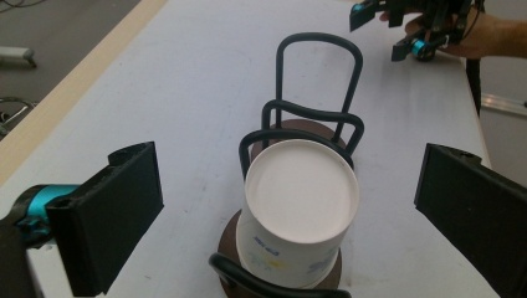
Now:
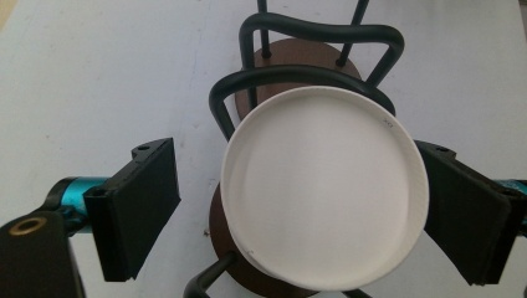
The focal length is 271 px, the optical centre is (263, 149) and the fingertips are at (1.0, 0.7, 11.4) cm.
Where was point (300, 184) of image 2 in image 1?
[289, 195]
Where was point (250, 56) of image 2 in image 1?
[267, 125]
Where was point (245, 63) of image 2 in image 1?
[263, 127]
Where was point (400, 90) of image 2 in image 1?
[381, 165]
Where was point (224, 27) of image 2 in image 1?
[249, 106]
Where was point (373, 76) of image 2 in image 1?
[348, 146]
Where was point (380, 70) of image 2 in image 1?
[352, 143]
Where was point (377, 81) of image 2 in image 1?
[351, 150]
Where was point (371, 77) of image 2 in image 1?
[347, 147]
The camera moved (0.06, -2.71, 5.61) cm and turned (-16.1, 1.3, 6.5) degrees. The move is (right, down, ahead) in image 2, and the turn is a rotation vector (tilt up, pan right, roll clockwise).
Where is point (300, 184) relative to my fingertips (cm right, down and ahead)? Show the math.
Match in image 1: (289, 195)
Lens distortion: small
Corrected for the turn = (289, 195) rotated by (16.1, -1.3, -6.5) degrees = (283, 116)
Disparity in y = 116 - 184 = -68 px
Pixels from centre = 116 - 149 = -33 px
Depth = (focal length · move down - pixels from centre · move ahead) / disparity = (271 · (-2.71) - (-33) · 5.61) / (-68) = (-734.41 - (-185.13)) / (-68) = -549.28 / (-68) = 8.1 cm
Right of the camera = (x - centre x) · depth / focal length = (300 - 263) · 8.1 / 271 = 1.1 cm
Down from the camera = (y - centre y) · depth / focal length = (184 - 149) · 8.1 / 271 = 1.0 cm
From the fingertips = (right, down, depth) - fingertips = (1.1, 1.0, 8.1) - (1.0, 0.7, 11.4) = (0.1, 0.3, -3.3) cm
Is that point where the fingertips would close? maybe
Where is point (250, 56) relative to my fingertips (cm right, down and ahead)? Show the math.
Match in image 1: (267, 125)
Lens distortion: small
Corrected for the turn = (267, 125) rotated by (16.1, -1.3, -6.5) degrees = (253, 44)
Disparity in y = 44 - 56 = -12 px
Pixels from centre = 44 - 149 = -105 px
Depth = (focal length · move down - pixels from centre · move ahead) / disparity = (271 · (-2.71) - (-105) · 5.61) / (-12) = (-734.41 - (-589.05)) / (-12) = -145.36 / (-12) = 12.1 cm
Right of the camera = (x - centre x) · depth / focal length = (250 - 263) · 12.1 / 271 = -0.6 cm
Down from the camera = (y - centre y) · depth / focal length = (56 - 149) · 12.1 / 271 = -4.2 cm
From the fingertips = (right, down, depth) - fingertips = (-0.6, -4.2, 12.1) - (1.0, 0.7, 11.4) = (-1.6, -4.9, 0.7) cm
Is that point where the fingertips would close? no
